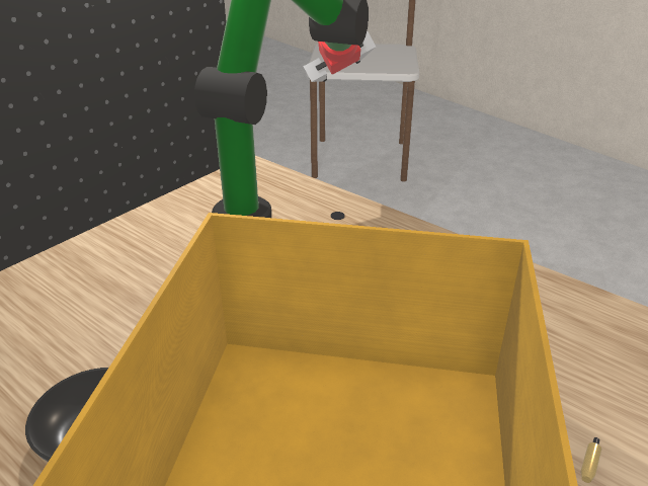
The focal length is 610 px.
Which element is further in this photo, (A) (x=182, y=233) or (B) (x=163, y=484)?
(A) (x=182, y=233)

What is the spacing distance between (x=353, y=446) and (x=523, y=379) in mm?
171

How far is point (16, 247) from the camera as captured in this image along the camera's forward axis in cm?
85.9

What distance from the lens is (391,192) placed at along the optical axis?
248.3cm

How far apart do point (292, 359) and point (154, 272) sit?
24.9 cm

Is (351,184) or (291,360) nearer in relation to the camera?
(291,360)

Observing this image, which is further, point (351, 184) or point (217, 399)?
point (351, 184)

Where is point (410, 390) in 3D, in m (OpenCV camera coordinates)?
(0.088, 0.150, 0.618)

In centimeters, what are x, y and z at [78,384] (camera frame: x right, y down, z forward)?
(-24.4, 14.1, 60.3)

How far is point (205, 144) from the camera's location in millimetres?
1067

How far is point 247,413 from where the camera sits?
0.594m

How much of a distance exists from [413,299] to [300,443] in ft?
0.574

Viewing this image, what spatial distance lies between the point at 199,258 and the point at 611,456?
16.48 inches

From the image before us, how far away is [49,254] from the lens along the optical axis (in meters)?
0.829

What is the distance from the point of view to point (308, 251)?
1.930ft

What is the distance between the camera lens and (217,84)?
29.38 inches

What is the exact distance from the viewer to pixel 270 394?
2.016 ft
